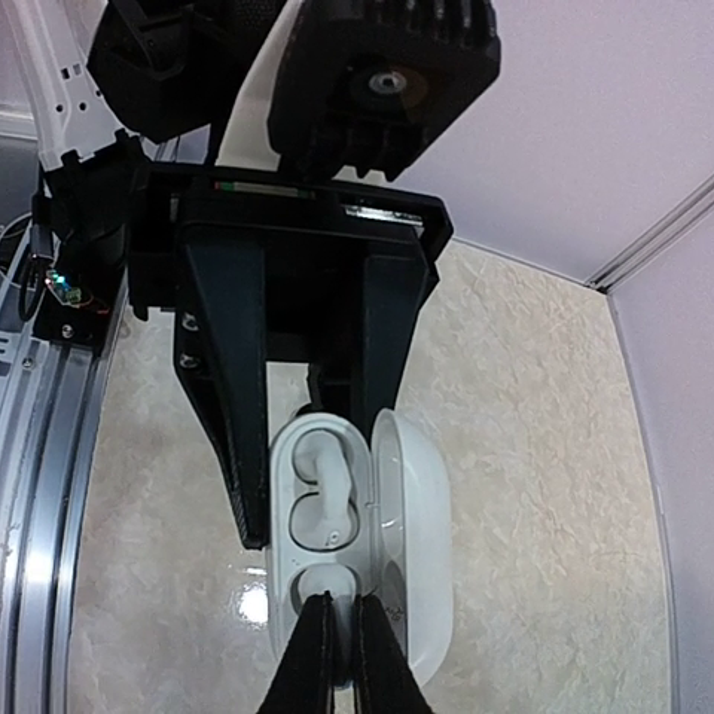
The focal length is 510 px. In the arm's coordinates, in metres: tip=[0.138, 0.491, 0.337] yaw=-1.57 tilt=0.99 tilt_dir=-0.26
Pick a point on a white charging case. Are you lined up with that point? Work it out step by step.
White charging case: at (397, 554)
Going straight down, the gripper lands at: (341, 616)
Error right in the picture: about 0.011 m
Error up in the picture: about 0.012 m
Picture right, in the arm's axes = (cos(yaw), sin(yaw)) = (cos(-1.57), sin(-1.57)) = (0.001, -1.000)
Picture up, in the arm's axes = (-sin(yaw), cos(yaw)) = (1.000, 0.001)
Move = error right * picture right + error up * picture up = 0.011 * (0.001, -1.000) + 0.012 * (1.000, 0.001) = (0.012, -0.011) m
New position = tip + move = (0.138, 0.491) + (0.012, -0.011) = (0.150, 0.480) m
Length of the move = sqrt(0.012^2 + (-0.011)^2) = 0.016 m
Lined up (within 0.02 m)? 0.016 < 0.02, so yes
